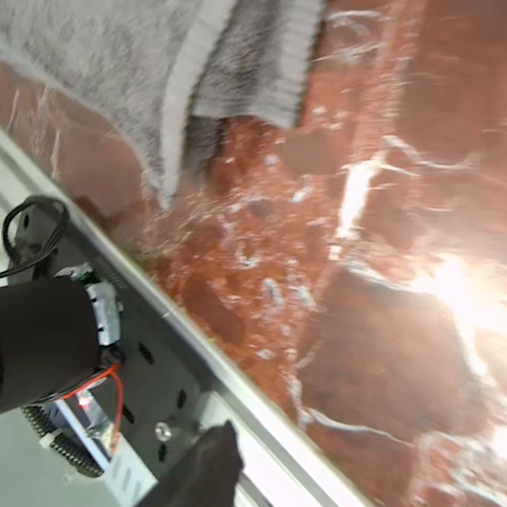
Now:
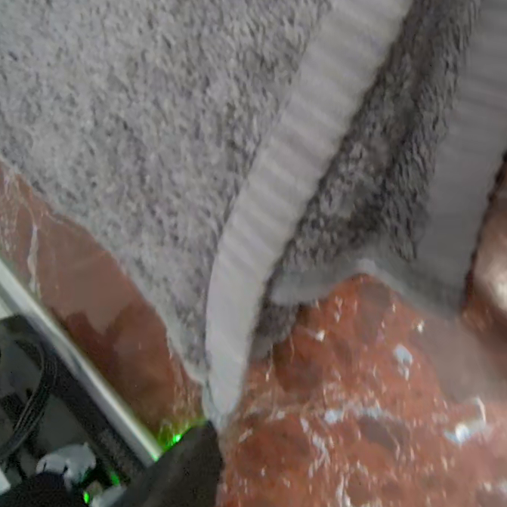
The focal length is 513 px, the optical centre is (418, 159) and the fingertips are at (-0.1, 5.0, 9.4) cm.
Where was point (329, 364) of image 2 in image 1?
[234, 176]
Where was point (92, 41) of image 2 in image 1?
out of view
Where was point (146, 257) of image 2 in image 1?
[129, 104]
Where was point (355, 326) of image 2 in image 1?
[248, 149]
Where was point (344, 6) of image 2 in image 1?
out of view
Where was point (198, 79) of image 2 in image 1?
out of view
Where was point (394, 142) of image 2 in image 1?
[261, 33]
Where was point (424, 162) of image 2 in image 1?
[277, 44]
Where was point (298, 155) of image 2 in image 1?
[206, 30]
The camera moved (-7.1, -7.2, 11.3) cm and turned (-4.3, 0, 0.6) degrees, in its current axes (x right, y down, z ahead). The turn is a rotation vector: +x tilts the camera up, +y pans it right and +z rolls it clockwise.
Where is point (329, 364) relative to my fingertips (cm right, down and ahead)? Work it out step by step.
In image 1: (234, 176)
Lens distortion: small
With the camera's turn undone = (234, 176) rotated by (4.3, 0, -0.6) degrees = (234, 139)
Shift in y = 139 - 364 = -225 px
Pixels from centre = 139 - 159 = -20 px
Depth = (focal length × move down - pixels from centre × move ahead) / shift = (513 × (-7.2) - (-20) × 11.3) / (-225) = (-3693.6 - (-226)) / (-225) = -3467.6 / (-225) = 15.4 cm
Right of the camera ≈ -2.7 cm
Down from the camera ≈ 5.8 cm
Offset = (right, down, depth) - fingertips = (-2.7, 5.8, 15.4) - (-0.1, 5.0, 9.4) = (-2.6, 0.8, 6.0) cm
Between the fingers? no
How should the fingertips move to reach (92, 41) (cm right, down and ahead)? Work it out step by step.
In image 1: out of view, so can't triangulate
Estimated depth ≈ 15.0 cm
Right of the camera ≈ -9.5 cm
Down from the camera ≈ -3.2 cm
Offset = (right, down, depth) - fingertips = (-9.5, -3.2, 15.0) - (-0.1, 5.0, 9.4) = (-9.4, -8.2, 5.6) cm
Between the fingers? no
